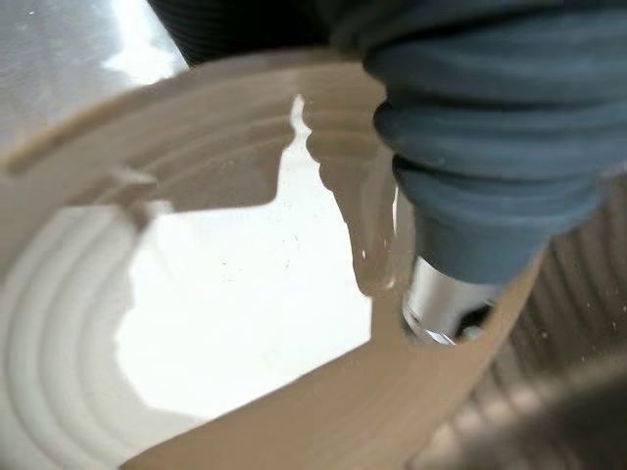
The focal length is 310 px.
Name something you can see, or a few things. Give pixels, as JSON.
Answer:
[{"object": "pale ridged plate", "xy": [196, 294]}]

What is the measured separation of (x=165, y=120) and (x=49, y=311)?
81mm

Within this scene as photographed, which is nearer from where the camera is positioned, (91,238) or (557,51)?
(557,51)

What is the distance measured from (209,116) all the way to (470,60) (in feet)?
0.300

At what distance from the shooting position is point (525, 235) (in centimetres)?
6.5

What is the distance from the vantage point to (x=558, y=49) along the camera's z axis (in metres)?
0.041

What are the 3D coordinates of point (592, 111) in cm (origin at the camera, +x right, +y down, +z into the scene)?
(4.2, -2.2, 4.7)

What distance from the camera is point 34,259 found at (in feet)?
0.355

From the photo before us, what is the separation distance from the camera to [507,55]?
44 mm

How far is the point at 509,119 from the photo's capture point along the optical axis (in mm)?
50

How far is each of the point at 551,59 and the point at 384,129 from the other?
2.9 cm

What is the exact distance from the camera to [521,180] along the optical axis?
0.181 ft

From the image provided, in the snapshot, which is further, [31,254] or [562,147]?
[31,254]

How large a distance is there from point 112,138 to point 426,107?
106mm

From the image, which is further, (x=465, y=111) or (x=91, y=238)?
(x=91, y=238)

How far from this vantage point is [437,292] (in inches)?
3.49

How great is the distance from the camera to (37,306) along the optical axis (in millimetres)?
110

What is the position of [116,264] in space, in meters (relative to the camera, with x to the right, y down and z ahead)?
(-0.080, 0.005, 0.120)
